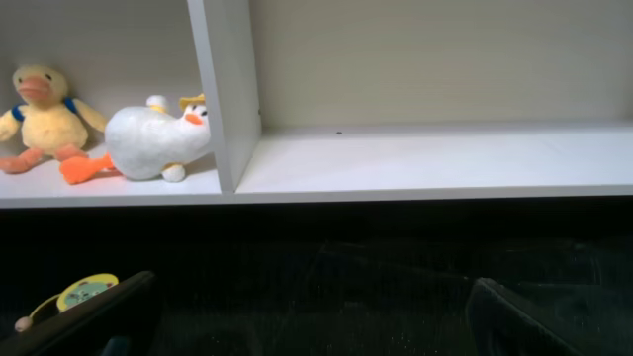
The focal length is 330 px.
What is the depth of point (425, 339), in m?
0.274
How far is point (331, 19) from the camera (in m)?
0.431
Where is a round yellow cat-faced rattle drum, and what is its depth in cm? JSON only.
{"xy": [93, 285], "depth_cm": 32.0}
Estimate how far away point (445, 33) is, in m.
0.437
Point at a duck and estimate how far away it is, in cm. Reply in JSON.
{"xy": [49, 113], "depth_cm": 38.3}
